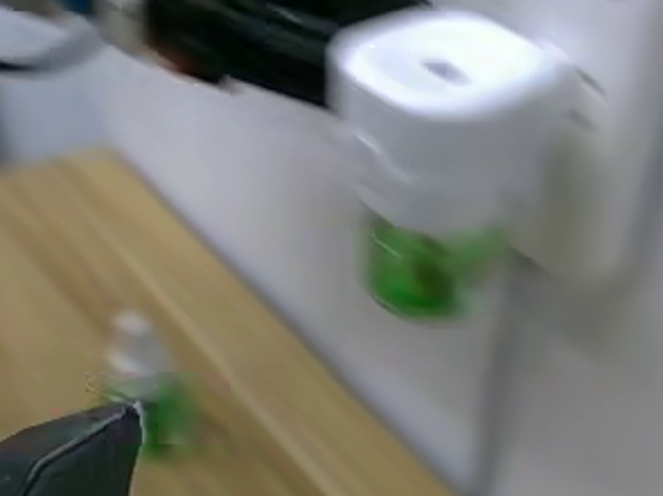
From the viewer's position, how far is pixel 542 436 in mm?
381

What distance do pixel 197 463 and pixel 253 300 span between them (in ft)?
0.45

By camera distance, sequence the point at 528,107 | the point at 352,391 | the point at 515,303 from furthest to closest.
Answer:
the point at 352,391 > the point at 515,303 > the point at 528,107

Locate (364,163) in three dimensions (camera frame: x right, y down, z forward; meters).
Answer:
(0.009, -0.022, 0.236)

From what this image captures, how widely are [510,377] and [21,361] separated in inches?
11.08

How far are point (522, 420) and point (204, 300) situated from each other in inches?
9.33

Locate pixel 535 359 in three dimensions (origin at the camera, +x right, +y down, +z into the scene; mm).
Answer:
(87, 48, 371)

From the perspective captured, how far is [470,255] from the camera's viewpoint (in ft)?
0.80

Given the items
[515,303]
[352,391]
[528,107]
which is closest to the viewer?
[528,107]

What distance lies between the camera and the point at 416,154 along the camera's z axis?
224mm

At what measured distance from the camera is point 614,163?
0.26m

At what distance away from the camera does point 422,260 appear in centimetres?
24.4

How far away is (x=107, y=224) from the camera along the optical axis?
2.038 feet

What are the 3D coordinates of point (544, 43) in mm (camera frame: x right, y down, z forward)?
(64, -60, 266)

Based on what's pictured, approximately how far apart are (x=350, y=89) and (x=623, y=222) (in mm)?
96

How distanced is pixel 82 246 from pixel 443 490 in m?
0.30

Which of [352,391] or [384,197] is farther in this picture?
[352,391]

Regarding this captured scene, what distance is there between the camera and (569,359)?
1.157 feet

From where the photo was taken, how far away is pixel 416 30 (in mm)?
245

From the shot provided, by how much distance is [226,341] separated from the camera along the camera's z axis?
0.52 m

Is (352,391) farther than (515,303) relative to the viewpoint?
Yes

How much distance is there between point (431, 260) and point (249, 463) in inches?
9.35
